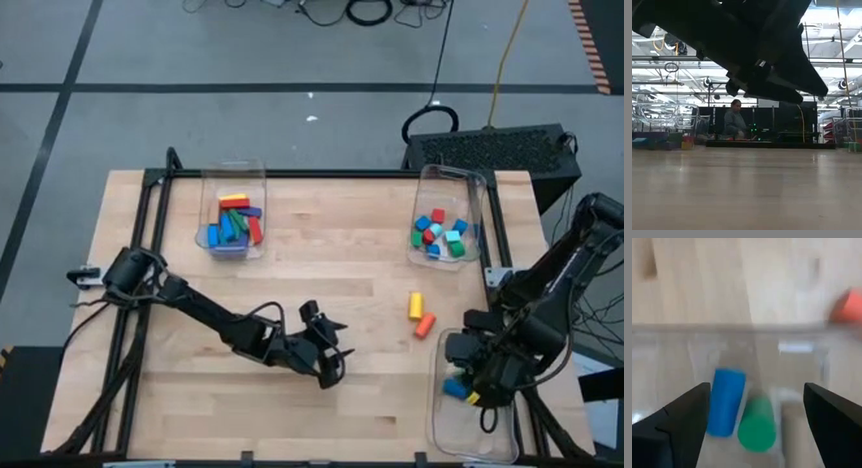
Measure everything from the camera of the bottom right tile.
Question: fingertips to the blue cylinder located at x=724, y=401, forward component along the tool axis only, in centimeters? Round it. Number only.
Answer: 7

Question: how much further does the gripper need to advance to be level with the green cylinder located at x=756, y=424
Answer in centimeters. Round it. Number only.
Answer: 5

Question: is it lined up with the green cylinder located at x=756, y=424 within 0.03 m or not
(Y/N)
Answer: N

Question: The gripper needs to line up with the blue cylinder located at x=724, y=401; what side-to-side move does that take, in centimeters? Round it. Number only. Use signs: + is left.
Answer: 2

